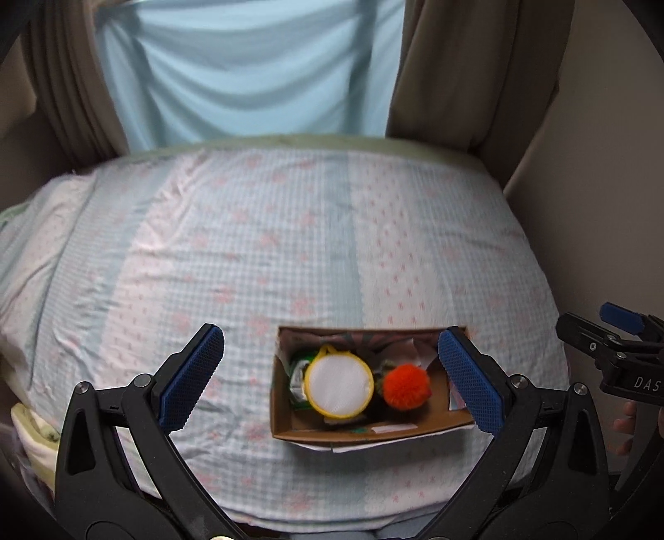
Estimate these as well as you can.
Query: Camera-to-point at x=533, y=157 range, in m?
Result: around 0.704 metres
Query: Looking at this photo, what's the depth of the point at x=508, y=315, in m?
Result: around 0.487 metres
Query: how far apart the point at x=508, y=315 and the point at x=457, y=365
Report lengths in m.
Result: around 0.540 metres
Query: Tell me how far into the scene the point at x=431, y=402 sits, measured from the camera. Report lengths in m.
Result: around 0.386 metres
Query: If I'm looking through this camera, how far away is the point at x=318, y=89, in m?
Result: around 0.856 metres
